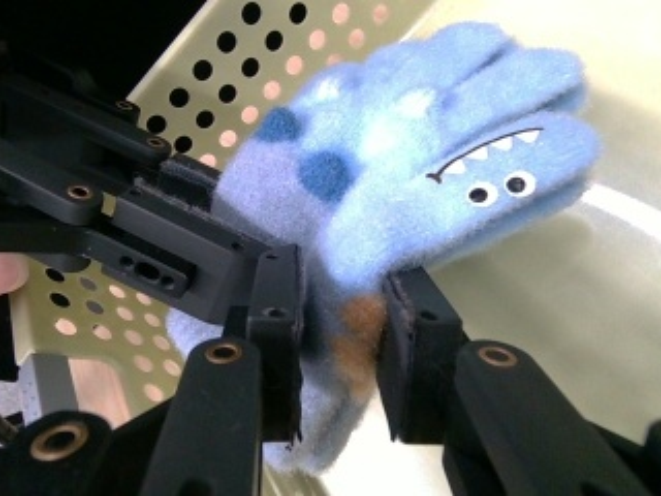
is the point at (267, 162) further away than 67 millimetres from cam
yes
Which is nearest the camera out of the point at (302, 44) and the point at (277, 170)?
the point at (277, 170)
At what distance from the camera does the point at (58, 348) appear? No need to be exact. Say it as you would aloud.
one hundred fifty-eight millimetres
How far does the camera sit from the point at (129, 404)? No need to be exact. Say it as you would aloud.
one hundred sixty-five millimetres
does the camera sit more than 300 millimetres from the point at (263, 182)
no
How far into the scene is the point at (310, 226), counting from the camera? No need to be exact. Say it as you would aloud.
one hundred fifteen millimetres
